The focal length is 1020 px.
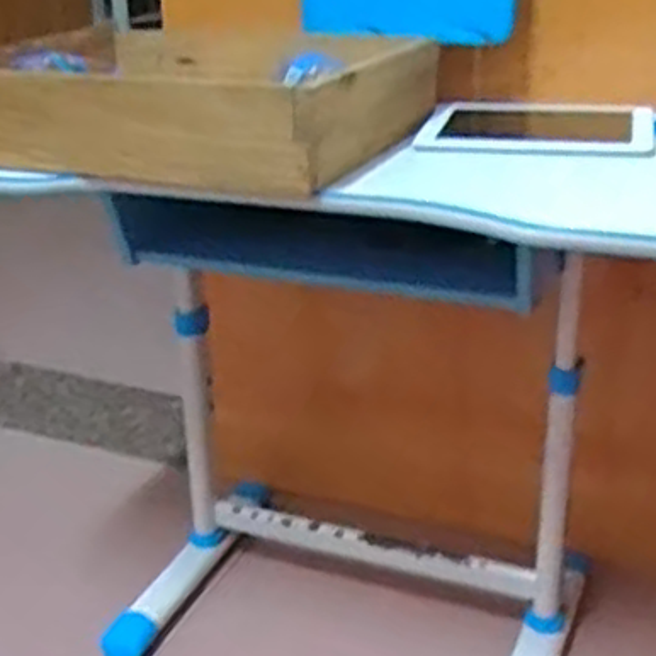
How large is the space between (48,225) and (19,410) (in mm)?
383

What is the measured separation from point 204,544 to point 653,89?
0.88 m

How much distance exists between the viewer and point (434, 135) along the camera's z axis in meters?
1.13

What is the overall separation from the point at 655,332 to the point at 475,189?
71.4cm

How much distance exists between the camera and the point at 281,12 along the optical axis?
4.203 ft

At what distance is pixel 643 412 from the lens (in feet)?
5.62

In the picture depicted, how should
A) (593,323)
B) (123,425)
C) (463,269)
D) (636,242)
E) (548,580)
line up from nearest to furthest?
1. (636,242)
2. (463,269)
3. (548,580)
4. (593,323)
5. (123,425)

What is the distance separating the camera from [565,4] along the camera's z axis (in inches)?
47.91

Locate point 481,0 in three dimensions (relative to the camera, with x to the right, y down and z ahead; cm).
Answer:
(17.4, -37.2, 117.9)

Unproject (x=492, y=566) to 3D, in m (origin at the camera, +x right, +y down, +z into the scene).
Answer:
(0.208, 0.305, 1.321)

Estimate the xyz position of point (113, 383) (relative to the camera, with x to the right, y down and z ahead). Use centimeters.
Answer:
(-45.3, 11.7, 212.6)

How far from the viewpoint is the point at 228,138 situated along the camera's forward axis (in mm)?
951

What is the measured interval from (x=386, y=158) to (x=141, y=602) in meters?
0.73

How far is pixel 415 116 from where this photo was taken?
1115mm

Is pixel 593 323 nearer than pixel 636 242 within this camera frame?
No

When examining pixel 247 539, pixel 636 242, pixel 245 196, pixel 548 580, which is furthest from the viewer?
pixel 247 539

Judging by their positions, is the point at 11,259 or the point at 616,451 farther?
the point at 11,259

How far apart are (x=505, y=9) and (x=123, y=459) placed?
1.06 metres

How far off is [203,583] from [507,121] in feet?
2.51

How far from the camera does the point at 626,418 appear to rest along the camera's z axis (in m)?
1.72

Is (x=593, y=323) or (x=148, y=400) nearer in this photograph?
(x=593, y=323)

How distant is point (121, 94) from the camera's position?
95.6cm

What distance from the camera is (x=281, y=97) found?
2.942 feet
